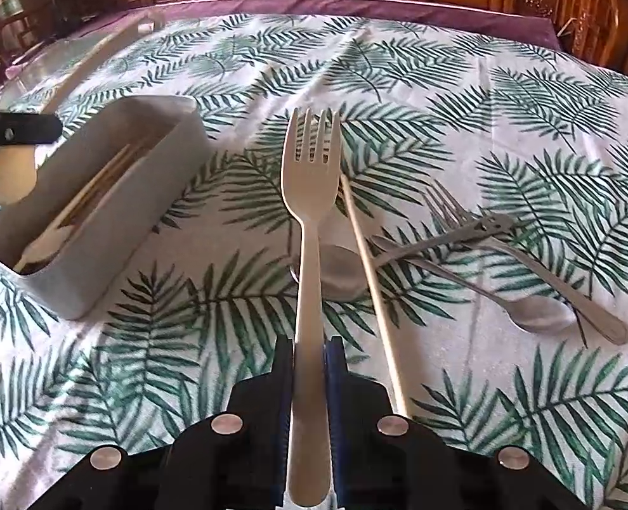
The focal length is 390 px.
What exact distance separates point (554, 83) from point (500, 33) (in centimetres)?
52.4

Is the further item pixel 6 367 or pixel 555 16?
pixel 555 16

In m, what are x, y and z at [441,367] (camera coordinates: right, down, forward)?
(0.070, 0.062, 0.202)

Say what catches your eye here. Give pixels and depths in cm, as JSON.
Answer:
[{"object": "tray", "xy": [120, 256], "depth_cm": 25.9}, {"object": "metal fork", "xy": [450, 213], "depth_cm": 27.2}, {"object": "loose chopstick", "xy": [373, 288], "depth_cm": 23.1}, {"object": "cream fork", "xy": [311, 206], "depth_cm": 15.8}]

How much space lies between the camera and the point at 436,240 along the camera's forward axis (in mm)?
251

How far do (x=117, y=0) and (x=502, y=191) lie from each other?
1.90 meters

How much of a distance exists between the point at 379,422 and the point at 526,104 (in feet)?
1.36

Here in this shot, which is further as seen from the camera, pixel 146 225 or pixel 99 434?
pixel 146 225

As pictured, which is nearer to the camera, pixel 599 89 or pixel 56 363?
pixel 56 363

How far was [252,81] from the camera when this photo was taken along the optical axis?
0.42 metres

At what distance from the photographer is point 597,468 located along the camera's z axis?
0.15 meters

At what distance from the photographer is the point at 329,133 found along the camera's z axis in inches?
6.92

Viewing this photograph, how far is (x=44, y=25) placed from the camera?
1252 mm

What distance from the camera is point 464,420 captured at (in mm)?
181

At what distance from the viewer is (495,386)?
19.0 centimetres

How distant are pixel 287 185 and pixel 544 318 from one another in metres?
0.18

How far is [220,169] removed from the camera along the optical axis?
1.065 feet

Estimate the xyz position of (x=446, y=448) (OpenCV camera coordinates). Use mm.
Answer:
(27, 40, 70)
